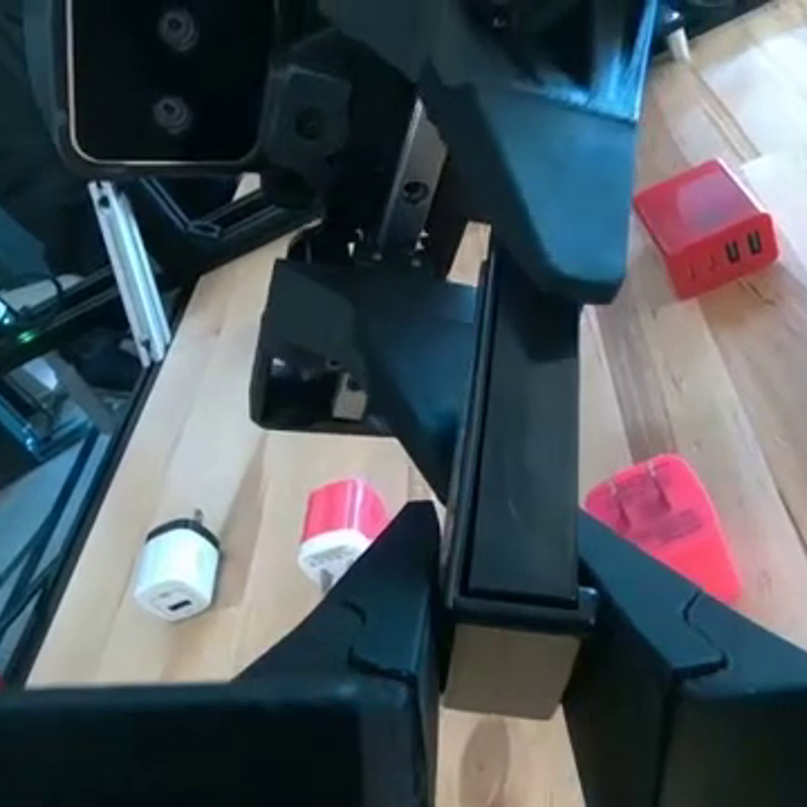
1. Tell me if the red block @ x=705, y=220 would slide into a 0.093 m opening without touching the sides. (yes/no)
yes
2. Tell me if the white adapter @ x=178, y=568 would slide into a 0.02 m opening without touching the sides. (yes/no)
no
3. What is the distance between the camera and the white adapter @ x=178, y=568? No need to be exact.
32 cm
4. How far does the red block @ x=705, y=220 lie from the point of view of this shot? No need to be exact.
31 cm
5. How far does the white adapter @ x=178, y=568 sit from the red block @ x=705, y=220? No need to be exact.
28 cm
